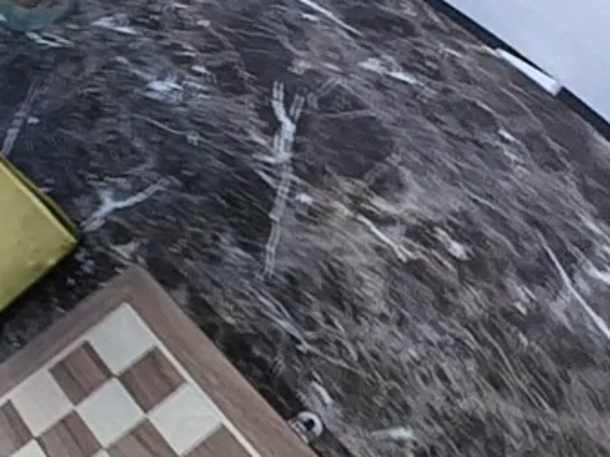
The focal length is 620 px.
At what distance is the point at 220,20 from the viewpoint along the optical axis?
531mm

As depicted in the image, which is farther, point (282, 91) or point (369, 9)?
point (369, 9)

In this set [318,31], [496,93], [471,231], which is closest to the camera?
[471,231]

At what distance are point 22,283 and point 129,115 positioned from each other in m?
0.162

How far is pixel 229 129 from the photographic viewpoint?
463 millimetres

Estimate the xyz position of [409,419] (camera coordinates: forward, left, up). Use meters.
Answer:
(0.347, -0.063, -0.109)

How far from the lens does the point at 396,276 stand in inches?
15.60

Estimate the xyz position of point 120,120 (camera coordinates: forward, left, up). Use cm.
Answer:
(47.2, 14.4, 8.6)

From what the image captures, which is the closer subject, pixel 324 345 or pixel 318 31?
pixel 324 345

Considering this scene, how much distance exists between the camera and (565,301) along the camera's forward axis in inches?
15.12

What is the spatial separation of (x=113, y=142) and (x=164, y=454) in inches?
9.84

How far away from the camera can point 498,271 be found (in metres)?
0.397

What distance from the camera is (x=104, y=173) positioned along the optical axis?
1.455ft

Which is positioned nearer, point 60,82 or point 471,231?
point 471,231

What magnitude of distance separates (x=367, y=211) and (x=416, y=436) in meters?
0.154

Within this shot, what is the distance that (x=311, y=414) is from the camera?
34.9 cm

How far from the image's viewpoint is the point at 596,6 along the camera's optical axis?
43.1 cm

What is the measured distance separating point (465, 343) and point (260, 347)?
0.126 metres

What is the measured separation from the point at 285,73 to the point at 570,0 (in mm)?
242

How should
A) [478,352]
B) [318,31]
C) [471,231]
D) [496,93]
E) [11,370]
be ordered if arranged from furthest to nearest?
1. [318,31]
2. [496,93]
3. [471,231]
4. [478,352]
5. [11,370]

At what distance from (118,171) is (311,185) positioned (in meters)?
0.142

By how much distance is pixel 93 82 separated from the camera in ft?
1.628

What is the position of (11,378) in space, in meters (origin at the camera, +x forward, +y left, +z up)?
(0.332, 0.172, -0.090)
